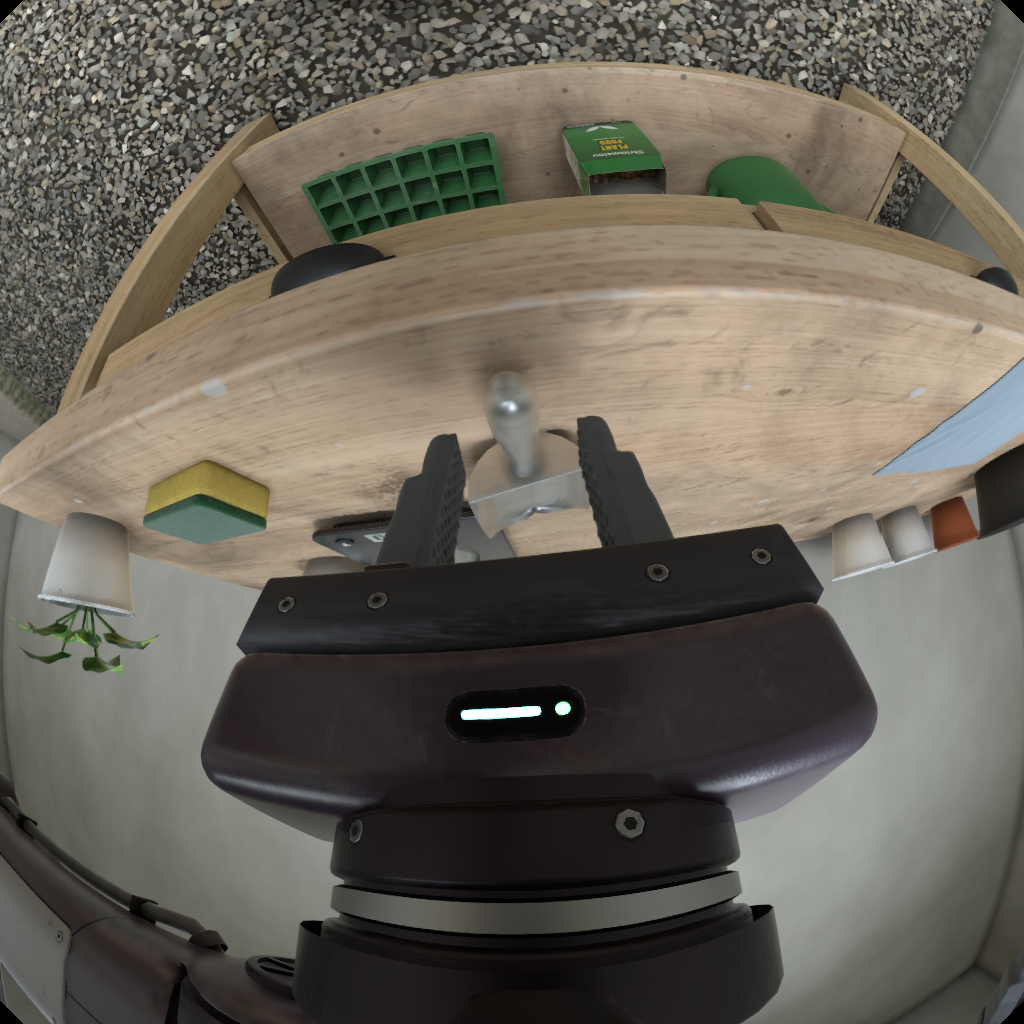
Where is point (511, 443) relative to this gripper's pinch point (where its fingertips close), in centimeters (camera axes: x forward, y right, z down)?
(1.5, -0.3, -0.4)

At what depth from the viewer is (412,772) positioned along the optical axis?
0.047 metres

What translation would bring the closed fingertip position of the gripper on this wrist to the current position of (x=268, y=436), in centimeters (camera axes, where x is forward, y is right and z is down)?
(5.2, -14.2, -1.8)

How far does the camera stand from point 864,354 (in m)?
0.167

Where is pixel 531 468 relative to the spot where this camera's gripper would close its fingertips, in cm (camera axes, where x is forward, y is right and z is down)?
(6.3, 0.7, 0.2)

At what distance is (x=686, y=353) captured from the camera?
0.178 m

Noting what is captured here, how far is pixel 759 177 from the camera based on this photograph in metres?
0.488

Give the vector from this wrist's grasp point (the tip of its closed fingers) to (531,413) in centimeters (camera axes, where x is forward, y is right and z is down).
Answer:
(-0.4, 0.4, -1.2)

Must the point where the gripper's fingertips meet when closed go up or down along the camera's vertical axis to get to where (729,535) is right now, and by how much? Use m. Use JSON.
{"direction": "down", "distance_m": 0.029}

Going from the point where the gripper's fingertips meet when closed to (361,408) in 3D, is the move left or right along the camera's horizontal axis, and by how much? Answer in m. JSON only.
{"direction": "left", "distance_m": 0.079}

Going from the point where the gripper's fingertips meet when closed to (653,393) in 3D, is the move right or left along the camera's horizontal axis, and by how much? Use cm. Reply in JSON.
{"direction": "right", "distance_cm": 7.2}

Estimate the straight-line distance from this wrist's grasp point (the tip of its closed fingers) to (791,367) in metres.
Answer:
0.157

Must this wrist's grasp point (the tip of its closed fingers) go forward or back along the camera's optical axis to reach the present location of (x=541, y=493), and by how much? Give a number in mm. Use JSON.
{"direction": "forward", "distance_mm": 168}

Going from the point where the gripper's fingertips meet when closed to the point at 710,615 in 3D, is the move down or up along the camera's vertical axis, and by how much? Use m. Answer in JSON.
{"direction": "down", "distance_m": 0.041}

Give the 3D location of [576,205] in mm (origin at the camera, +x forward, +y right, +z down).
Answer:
(244, 45, -215)

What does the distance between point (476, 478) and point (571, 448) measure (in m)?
0.055

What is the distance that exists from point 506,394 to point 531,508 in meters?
0.219

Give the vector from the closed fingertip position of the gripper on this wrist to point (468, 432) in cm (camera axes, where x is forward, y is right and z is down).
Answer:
(7.5, -2.7, -2.0)

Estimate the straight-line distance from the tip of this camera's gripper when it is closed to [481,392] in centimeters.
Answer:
5.4

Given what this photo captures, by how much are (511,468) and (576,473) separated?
0.059m
